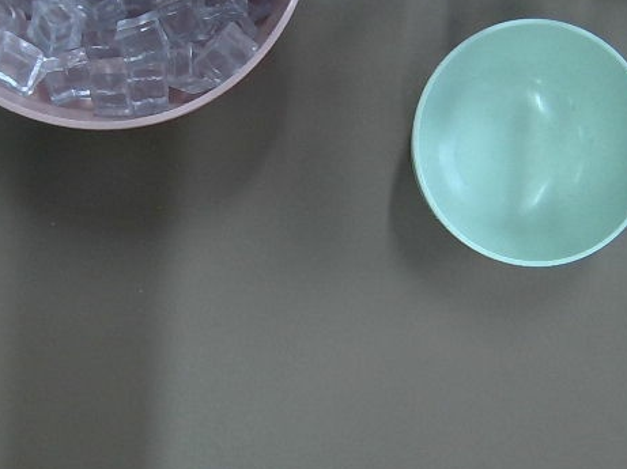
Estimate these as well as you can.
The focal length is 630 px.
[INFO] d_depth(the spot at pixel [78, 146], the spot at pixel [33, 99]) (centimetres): 5.9
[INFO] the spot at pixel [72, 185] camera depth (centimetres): 37.3
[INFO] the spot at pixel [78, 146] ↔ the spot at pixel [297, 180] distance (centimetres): 13.5
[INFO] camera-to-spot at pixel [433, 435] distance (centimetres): 39.6
